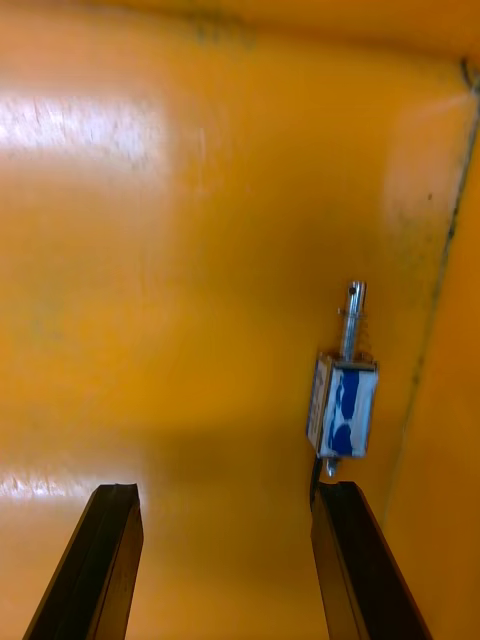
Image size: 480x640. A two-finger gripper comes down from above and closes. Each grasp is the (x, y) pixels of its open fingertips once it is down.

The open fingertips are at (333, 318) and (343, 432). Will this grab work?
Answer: No

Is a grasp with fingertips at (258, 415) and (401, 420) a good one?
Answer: Yes

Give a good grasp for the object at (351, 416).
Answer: [[280, 369], [395, 382]]

